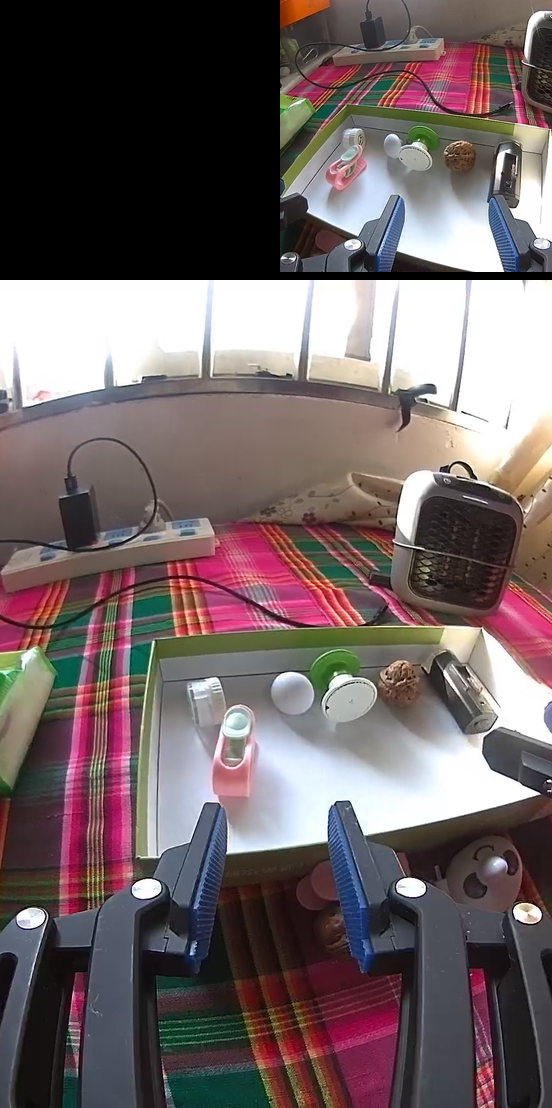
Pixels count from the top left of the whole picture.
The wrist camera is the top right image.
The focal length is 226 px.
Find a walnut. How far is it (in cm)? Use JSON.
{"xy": [460, 156], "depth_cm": 20.0}
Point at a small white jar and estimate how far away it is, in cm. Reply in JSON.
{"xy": [354, 137], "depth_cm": 22.9}
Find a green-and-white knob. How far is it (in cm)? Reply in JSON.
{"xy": [416, 151], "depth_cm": 20.2}
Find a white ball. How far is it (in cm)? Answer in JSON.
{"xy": [392, 144], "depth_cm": 22.4}
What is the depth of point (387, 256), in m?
0.081
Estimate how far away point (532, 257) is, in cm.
7.4
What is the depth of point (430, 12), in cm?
50.8
